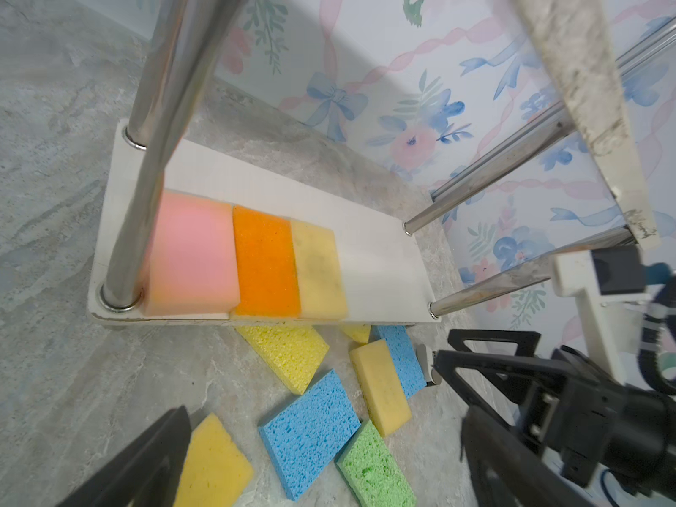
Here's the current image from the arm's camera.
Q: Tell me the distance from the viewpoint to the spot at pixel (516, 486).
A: 70 mm.
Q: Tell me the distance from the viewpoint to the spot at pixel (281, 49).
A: 507 mm.
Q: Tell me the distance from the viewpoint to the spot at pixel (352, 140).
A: 705 mm.
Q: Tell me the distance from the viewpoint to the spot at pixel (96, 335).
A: 245 mm.
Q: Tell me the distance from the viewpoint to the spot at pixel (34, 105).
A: 289 mm.
